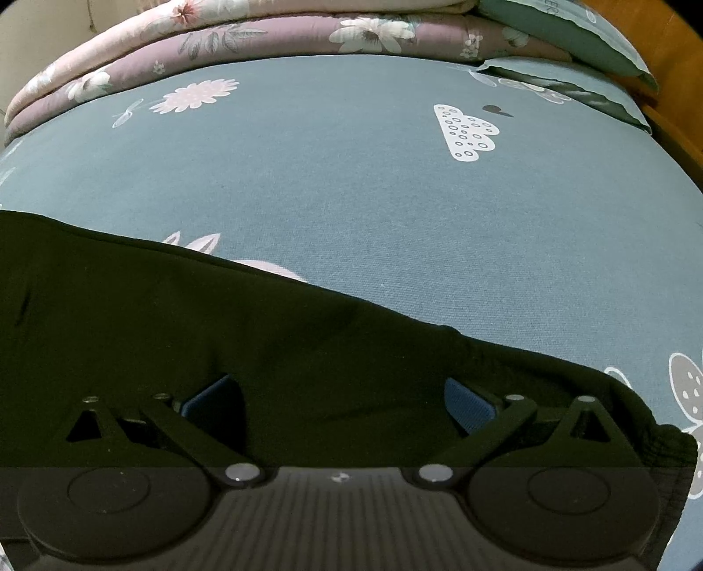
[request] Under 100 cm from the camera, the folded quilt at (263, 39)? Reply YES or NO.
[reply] YES
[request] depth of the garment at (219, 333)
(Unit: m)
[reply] 0.152 m
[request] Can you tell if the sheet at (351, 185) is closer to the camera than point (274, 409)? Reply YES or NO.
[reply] NO
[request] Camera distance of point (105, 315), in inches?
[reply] 6.4 in
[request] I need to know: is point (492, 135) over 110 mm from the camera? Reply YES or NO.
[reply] YES
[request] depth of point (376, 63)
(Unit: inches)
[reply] 17.7 in
